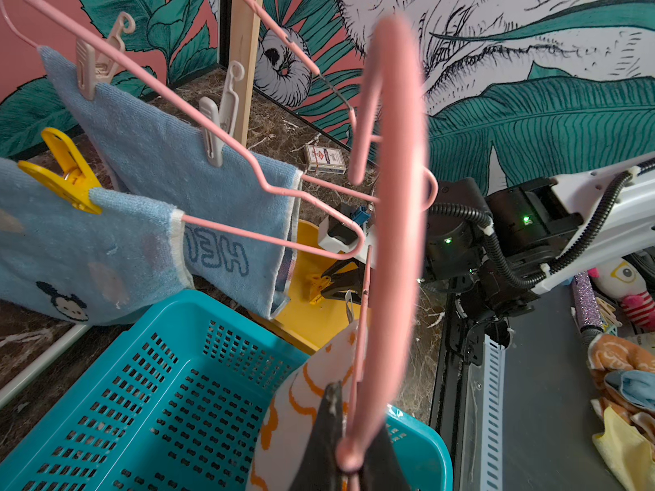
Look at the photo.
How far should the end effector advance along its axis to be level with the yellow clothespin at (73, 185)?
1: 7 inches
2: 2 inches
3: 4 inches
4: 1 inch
3
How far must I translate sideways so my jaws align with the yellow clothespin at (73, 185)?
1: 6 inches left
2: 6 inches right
1
